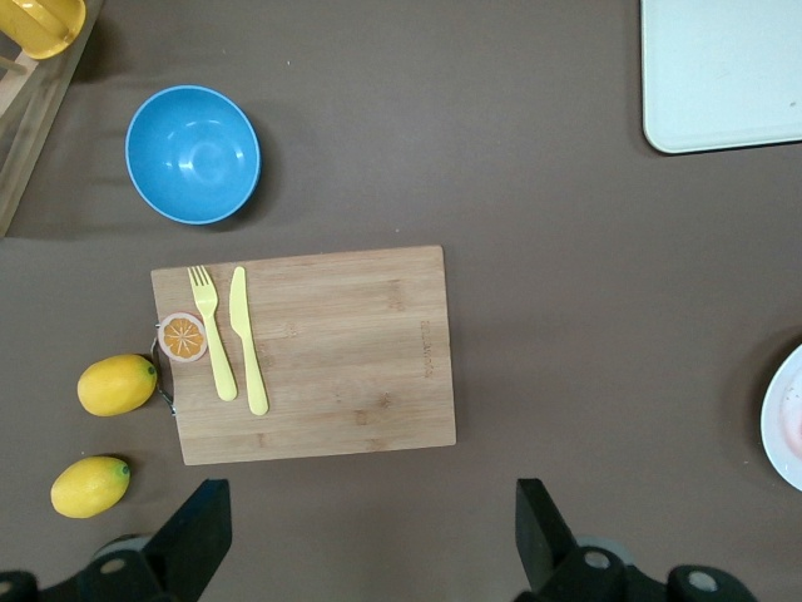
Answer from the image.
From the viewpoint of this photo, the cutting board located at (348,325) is 55.4 centimeters away.
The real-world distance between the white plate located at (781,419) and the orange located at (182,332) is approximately 71.1 centimeters.
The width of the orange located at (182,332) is 5.5 centimeters.
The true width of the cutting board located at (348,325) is 32.3 centimeters.
